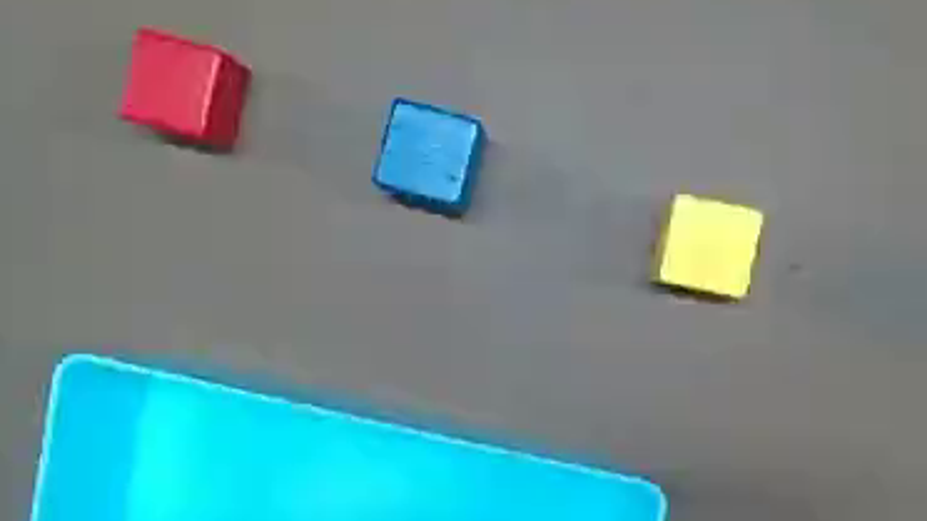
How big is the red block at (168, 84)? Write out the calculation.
Real size ≈ 6.1 cm
Edge pixels: (128, 73), (240, 105)
Size in pixels = sqrt((240 - 128)^2 + (105 - 73)^2) = 116 px
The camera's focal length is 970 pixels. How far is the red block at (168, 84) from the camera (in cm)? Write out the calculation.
Distance from the camera = focal length * real size / size in pixels = 970 * 6.1 / 116 = 51.0 cm
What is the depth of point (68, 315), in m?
0.585
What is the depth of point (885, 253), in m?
0.574
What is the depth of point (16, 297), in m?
0.584
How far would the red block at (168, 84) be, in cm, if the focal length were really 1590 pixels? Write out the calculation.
Distance from the camera = focal length * real size / size in pixels = 1590 * 6.1 / 116 = 83.6 cm
